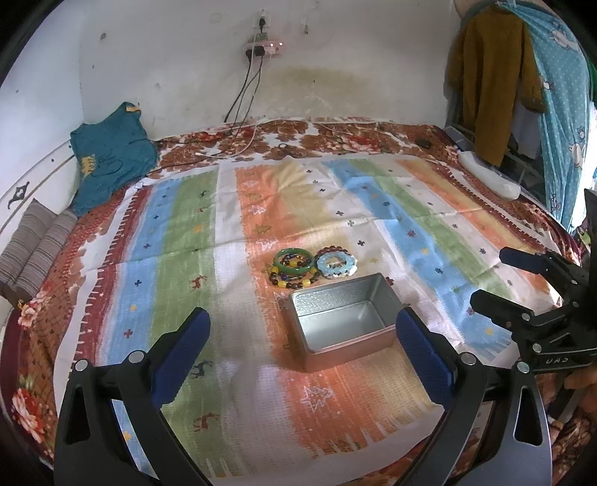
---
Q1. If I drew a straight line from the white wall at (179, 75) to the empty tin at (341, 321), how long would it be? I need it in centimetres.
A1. 115.7cm

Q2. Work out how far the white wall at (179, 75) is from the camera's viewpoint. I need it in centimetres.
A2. 71.6cm

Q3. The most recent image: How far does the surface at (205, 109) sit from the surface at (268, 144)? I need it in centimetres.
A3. 38.8cm

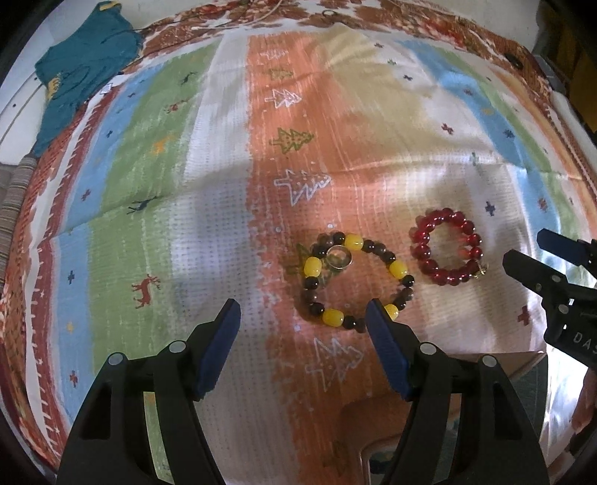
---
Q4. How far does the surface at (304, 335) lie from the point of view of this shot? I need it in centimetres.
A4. 14.3cm

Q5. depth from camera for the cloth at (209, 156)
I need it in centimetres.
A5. 19.5cm

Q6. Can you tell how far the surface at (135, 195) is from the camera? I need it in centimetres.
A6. 18.0cm

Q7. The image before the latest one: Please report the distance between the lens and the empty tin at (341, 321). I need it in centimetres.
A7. 32.7cm

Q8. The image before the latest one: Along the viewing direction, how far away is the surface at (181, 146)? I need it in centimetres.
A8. 82.9cm

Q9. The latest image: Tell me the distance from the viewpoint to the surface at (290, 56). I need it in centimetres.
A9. 26.0cm

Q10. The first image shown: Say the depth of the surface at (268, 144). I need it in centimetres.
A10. 87.5cm

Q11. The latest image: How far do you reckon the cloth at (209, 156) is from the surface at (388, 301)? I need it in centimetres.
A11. 19.9cm

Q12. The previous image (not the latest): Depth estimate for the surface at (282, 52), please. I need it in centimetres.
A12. 77.1cm

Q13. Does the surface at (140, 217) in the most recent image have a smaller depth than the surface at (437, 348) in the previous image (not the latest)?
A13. No

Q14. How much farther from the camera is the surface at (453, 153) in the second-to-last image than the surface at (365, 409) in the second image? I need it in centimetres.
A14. 85.1cm

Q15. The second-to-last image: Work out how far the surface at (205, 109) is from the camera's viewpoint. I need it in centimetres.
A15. 87.2cm

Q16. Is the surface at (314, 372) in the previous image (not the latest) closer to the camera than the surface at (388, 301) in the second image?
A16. No

